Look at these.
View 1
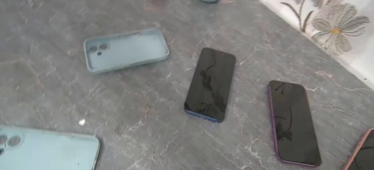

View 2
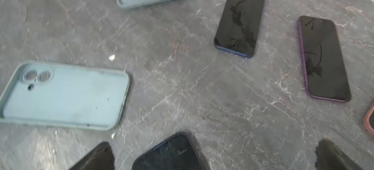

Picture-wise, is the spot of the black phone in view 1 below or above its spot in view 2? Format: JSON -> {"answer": "below"}
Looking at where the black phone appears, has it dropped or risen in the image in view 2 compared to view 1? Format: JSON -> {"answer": "risen"}
